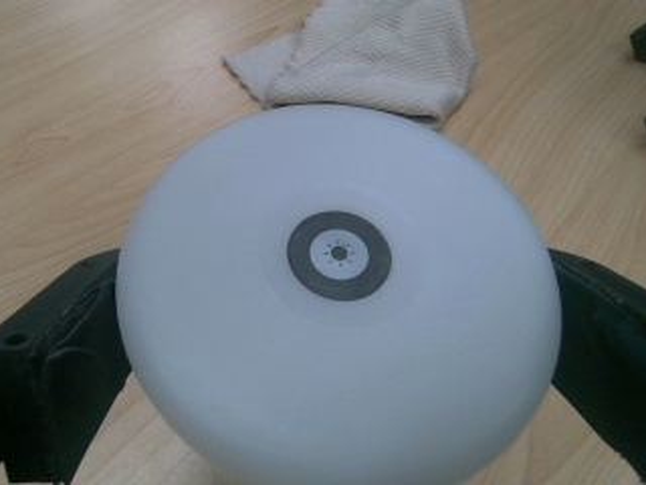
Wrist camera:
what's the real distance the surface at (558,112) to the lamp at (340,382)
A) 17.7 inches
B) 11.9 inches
B
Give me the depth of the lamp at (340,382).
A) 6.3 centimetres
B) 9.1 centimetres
A
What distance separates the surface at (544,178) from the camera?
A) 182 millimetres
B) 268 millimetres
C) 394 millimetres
B
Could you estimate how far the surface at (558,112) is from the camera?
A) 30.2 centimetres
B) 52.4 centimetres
A
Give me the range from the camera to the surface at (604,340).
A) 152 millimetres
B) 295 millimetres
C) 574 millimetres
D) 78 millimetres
D
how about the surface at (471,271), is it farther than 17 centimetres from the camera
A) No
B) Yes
A
